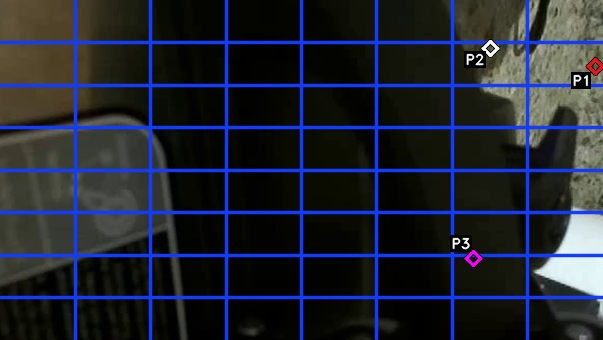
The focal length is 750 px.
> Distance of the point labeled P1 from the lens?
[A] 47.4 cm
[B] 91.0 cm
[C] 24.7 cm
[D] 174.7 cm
B
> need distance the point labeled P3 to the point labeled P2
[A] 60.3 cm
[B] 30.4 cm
A
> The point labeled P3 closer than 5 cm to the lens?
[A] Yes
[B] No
B
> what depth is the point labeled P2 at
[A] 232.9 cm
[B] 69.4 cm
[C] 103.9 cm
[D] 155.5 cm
B
